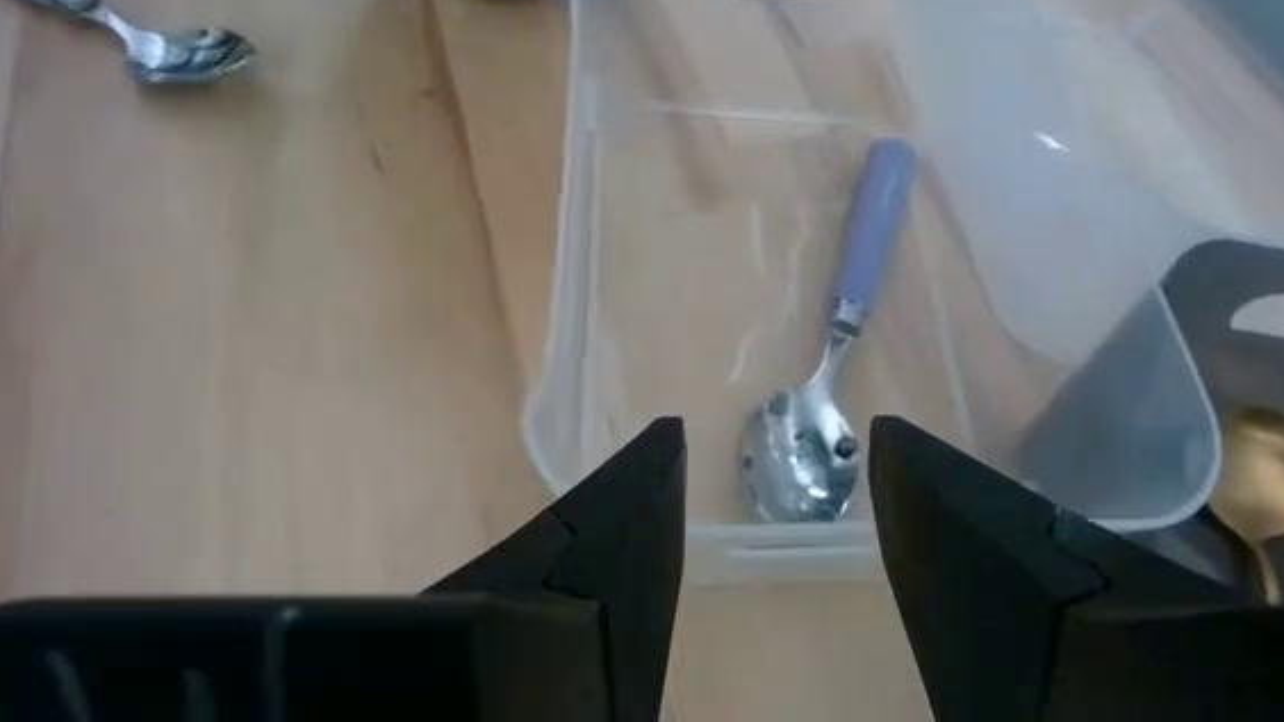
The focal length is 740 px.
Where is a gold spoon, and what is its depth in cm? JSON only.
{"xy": [1266, 495], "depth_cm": 21.9}
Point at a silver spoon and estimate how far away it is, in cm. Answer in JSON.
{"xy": [797, 440], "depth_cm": 21.1}
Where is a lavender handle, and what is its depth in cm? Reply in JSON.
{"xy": [889, 174], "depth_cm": 27.5}
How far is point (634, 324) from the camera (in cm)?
23.5
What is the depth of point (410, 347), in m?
0.22
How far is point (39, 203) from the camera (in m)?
0.22
